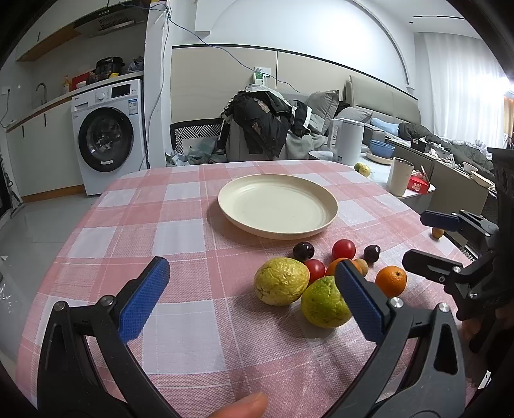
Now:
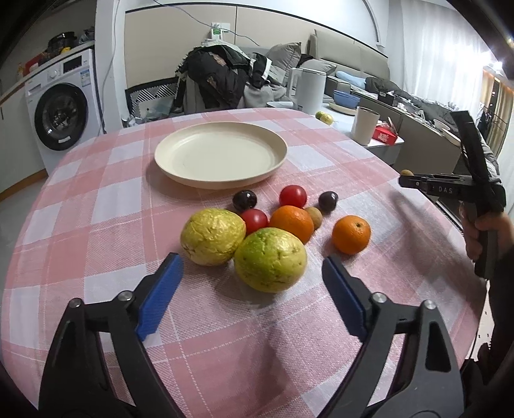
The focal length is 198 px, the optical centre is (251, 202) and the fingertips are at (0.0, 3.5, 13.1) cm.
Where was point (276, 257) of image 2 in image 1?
[338, 299]
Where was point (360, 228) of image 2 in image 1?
[399, 276]
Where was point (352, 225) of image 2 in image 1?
[392, 273]
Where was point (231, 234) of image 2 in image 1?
[301, 279]
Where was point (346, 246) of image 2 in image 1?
[387, 291]
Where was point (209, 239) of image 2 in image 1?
[284, 283]
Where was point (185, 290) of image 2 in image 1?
[252, 325]
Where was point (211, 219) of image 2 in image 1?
[286, 267]
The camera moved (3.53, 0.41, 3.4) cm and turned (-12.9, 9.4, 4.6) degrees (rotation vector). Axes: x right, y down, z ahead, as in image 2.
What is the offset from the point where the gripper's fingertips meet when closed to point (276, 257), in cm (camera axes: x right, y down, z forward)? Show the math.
Same point in image 1: (338, 299)
Lens distortion: too large to triangulate
Depth ~ 12.6 cm
Right of the camera = (x - centre x) * depth / focal length = (276 - 251) * 12.6 / 198 = 1.6 cm
Down from the camera = (y - centre y) * depth / focal length = (257 - 202) * 12.6 / 198 = 3.5 cm
Offset = (right, down, depth) - fingertips = (1.6, 3.5, 12.6) - (0.0, 3.5, 13.1) = (1.6, 0.0, -0.5) cm
Would the fingertips close on that exact spot? yes
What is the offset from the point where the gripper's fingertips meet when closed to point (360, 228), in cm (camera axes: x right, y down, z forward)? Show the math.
Same point in image 1: (399, 276)
Lens distortion: too large to triangulate
Depth ~ 15.9 cm
Right of the camera ~ 9.9 cm
Down from the camera ~ 2.3 cm
Offset = (right, down, depth) - fingertips = (9.9, 2.3, 15.9) - (0.0, 3.5, 13.1) = (9.9, -1.2, 2.8) cm
Would the fingertips close on that exact spot? no
